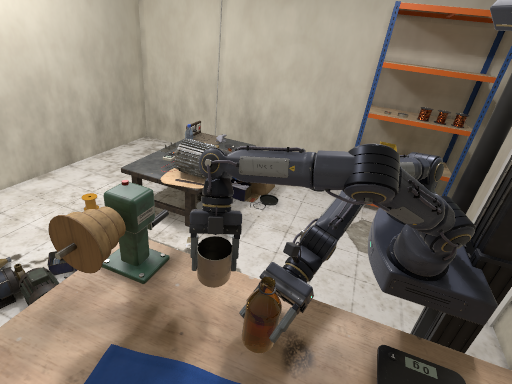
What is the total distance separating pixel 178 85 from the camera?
12.297 ft

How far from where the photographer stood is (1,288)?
1580 mm

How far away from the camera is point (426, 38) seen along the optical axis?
105.40 inches

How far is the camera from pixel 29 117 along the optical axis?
105.63 inches

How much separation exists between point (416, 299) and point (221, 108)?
3.260 meters

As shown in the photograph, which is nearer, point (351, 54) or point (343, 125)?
point (351, 54)

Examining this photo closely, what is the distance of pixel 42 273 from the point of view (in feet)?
5.225

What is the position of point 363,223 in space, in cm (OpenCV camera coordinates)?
(101.6, 29.8, 280.6)

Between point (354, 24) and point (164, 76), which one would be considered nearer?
point (354, 24)

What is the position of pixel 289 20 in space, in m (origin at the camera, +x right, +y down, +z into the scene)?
(0.339, -1.737, 3.008)

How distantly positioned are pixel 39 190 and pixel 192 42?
2.250m

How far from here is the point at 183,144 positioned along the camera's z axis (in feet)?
7.483

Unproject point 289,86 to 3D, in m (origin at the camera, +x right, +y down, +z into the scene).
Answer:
(0.369, -1.162, 3.272)

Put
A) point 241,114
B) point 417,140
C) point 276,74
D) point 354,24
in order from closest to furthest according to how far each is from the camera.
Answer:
1. point 354,24
2. point 417,140
3. point 276,74
4. point 241,114

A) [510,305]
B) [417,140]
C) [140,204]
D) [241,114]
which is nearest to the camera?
[140,204]

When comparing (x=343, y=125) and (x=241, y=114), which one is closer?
(x=343, y=125)

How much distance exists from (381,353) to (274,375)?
234 millimetres

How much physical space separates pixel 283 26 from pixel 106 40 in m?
1.913

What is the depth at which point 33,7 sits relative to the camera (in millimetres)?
2484

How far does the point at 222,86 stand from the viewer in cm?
354.7

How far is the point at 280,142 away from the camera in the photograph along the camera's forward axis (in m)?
3.575

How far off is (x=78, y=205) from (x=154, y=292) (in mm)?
2225

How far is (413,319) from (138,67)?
392.1 centimetres
